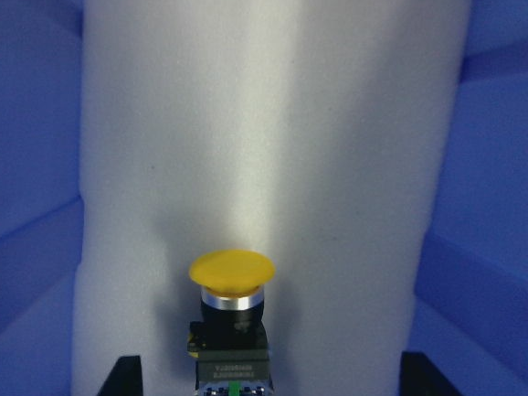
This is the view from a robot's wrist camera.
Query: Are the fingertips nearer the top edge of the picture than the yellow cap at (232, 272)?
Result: No.
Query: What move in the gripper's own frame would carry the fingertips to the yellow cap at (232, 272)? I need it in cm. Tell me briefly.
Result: 1.5 cm left, 2.9 cm up and 3.1 cm forward in the hand's frame.
